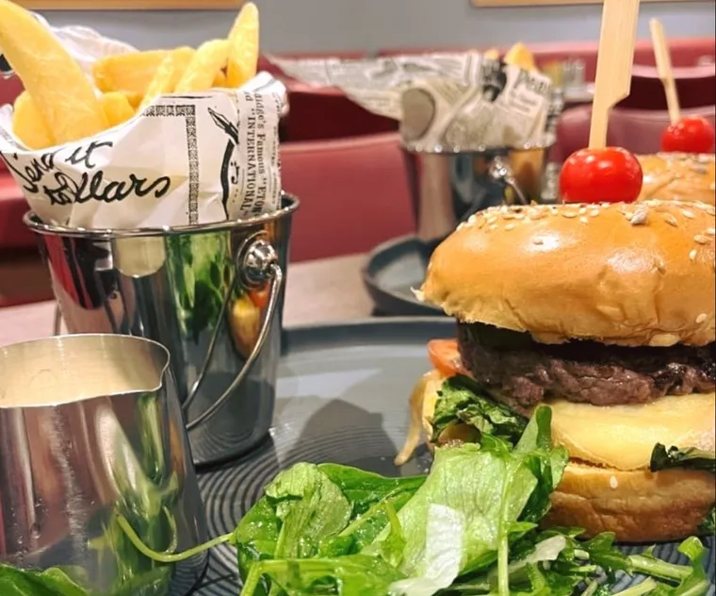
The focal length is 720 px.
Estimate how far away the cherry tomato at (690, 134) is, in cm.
38.9
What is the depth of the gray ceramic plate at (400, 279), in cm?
41.5
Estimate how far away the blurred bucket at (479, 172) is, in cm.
40.2
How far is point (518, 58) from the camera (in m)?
0.449
